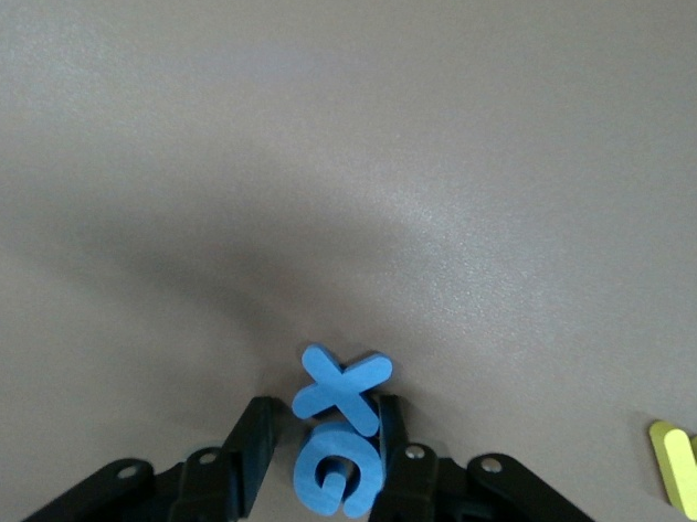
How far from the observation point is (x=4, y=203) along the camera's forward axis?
15.0 centimetres

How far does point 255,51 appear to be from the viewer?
149 mm

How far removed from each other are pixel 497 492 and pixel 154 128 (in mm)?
153

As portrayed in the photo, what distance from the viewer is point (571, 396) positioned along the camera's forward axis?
15.4 cm

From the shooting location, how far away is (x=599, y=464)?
15.5 cm

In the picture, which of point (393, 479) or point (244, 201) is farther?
point (244, 201)

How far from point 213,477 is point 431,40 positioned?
153mm

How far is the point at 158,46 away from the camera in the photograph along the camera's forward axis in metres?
0.149

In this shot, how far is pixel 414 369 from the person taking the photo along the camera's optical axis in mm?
153

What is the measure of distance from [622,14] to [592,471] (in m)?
0.165

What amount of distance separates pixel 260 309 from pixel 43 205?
85 mm

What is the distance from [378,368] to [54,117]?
5.62 inches

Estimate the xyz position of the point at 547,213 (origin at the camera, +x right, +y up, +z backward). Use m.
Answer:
(0.071, 0.017, -0.152)

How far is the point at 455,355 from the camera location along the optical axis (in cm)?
15.3

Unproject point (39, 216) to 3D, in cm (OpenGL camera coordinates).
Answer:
(-10.9, 1.6, -15.1)

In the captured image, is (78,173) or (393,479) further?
(78,173)

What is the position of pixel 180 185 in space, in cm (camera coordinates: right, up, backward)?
(-5.9, 2.6, -15.1)

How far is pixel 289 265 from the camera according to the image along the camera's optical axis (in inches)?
5.98

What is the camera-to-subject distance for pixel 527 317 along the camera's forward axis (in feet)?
0.502

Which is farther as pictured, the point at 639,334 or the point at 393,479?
the point at 639,334

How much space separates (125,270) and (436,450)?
0.129 metres
